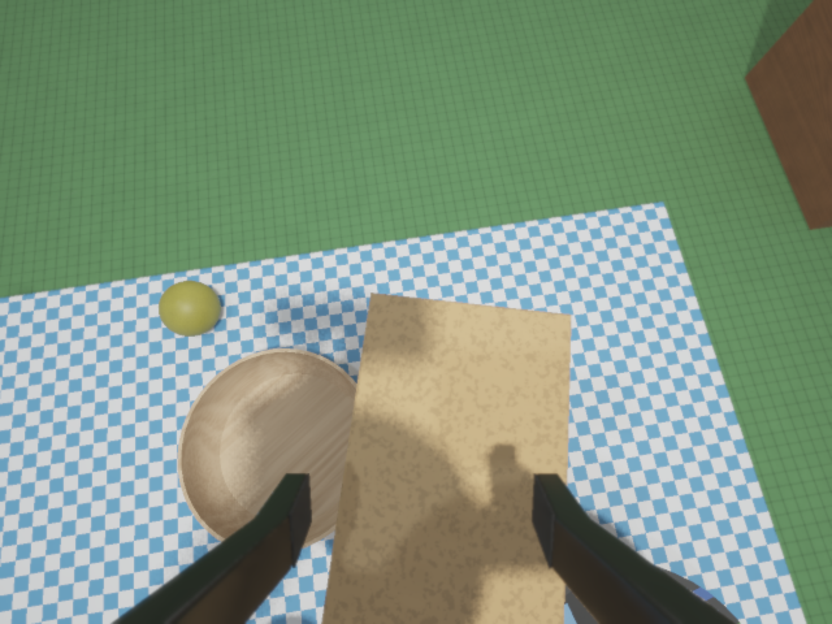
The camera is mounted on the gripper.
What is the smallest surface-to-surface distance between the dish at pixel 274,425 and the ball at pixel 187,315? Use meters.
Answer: 0.043
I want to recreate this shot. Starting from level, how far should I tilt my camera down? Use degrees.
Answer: 74
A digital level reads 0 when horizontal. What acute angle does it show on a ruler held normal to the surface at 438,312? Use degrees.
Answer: 90
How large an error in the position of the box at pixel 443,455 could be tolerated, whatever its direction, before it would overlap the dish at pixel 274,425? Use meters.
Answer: 0.005
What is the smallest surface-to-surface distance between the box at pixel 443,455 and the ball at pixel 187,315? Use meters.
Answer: 0.142
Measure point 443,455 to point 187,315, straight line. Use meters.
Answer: 0.258
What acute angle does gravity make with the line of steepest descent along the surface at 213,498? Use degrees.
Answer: 19
